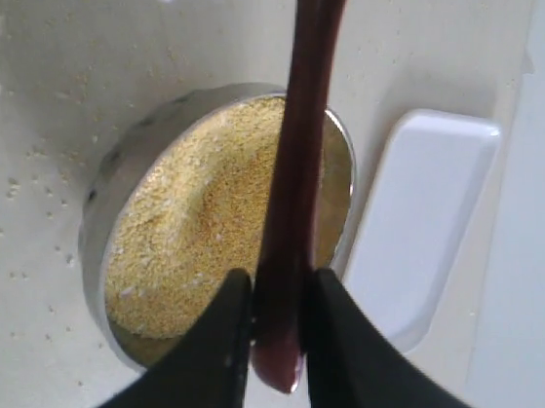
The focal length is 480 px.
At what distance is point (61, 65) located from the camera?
0.640 ft

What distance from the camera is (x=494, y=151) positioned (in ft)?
1.599

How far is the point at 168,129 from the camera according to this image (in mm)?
176

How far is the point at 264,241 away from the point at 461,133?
0.384 m

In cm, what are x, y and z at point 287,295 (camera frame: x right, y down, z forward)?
(0.3, 2.1, 11.1)

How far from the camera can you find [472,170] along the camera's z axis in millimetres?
489

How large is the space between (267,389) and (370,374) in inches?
13.60

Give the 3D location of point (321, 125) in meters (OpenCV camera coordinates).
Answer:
(0.011, -0.018, 0.106)

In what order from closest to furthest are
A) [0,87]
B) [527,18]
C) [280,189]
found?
[280,189] → [0,87] → [527,18]

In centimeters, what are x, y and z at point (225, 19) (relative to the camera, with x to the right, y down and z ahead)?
(-2.3, -9.1, 23.5)

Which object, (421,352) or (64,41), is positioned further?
(421,352)

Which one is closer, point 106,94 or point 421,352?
point 106,94

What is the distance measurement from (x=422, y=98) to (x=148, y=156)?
27.5cm

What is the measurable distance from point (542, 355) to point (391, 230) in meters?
0.356

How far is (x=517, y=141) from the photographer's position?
0.523 metres

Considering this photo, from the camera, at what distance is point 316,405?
100 mm

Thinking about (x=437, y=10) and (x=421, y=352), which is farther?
(x=421, y=352)

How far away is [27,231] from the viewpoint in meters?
0.214

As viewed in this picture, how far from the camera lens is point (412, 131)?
389 mm

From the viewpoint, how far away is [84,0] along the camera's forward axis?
0.191m

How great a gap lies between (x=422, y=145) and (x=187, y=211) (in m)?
0.260

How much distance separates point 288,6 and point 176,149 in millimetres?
122

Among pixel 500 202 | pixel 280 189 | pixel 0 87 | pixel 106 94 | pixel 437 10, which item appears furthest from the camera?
pixel 500 202
